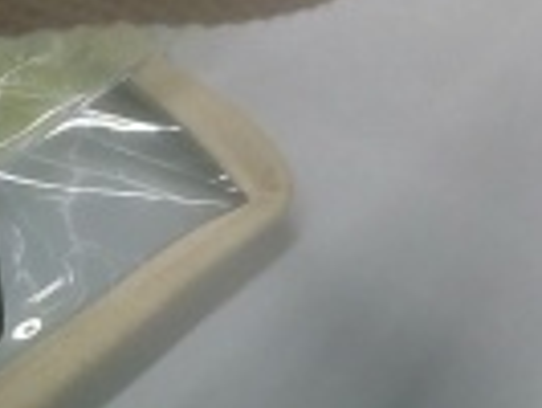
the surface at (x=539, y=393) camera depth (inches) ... 7
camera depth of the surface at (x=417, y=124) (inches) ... 8
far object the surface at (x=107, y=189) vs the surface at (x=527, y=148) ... surface at (x=527, y=148)
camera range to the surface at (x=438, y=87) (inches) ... 8
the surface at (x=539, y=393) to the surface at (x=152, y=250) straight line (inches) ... 3
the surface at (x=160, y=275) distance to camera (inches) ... 6
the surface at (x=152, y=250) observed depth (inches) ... 7
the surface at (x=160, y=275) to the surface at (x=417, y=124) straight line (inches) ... 3
